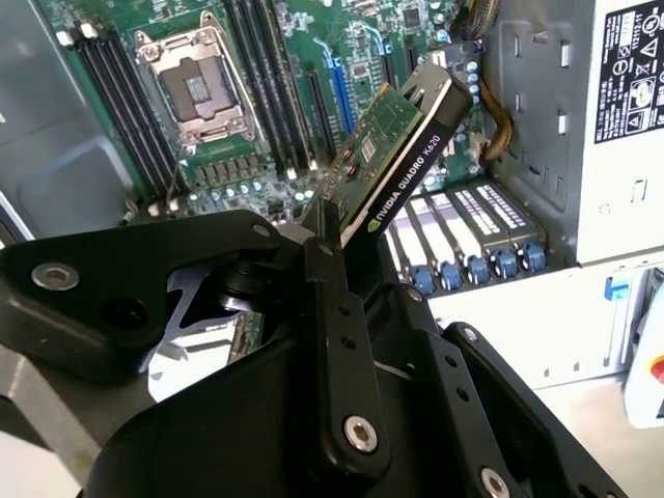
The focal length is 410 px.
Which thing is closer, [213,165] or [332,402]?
[332,402]

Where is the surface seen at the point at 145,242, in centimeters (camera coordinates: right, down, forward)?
(-3.7, -0.1, 8.2)

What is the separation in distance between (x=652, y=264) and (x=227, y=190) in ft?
1.091

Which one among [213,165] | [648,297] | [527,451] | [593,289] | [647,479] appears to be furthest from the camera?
[647,479]

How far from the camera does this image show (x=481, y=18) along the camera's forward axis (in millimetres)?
252

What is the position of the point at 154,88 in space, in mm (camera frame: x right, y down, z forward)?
(-147, -133, 340)

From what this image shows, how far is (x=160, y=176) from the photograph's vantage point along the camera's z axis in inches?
14.94

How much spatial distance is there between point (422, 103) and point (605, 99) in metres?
0.144

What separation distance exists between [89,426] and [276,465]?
0.027 meters

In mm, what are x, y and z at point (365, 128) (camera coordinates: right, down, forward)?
(14, -49, 166)

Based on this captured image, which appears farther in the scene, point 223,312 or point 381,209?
point 381,209

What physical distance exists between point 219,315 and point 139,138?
31.3cm

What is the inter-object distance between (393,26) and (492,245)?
0.188 metres

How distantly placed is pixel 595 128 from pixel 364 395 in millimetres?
227

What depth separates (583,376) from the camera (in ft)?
1.842

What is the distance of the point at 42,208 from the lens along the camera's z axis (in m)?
0.264

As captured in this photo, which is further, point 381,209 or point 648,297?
point 648,297

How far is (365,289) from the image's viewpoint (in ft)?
0.441

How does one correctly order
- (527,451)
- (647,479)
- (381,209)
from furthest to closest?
(647,479) > (381,209) > (527,451)

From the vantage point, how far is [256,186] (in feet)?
1.239

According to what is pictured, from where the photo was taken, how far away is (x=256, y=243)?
10.2cm

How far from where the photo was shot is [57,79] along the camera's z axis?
0.312m

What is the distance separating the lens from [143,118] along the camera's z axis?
351 millimetres
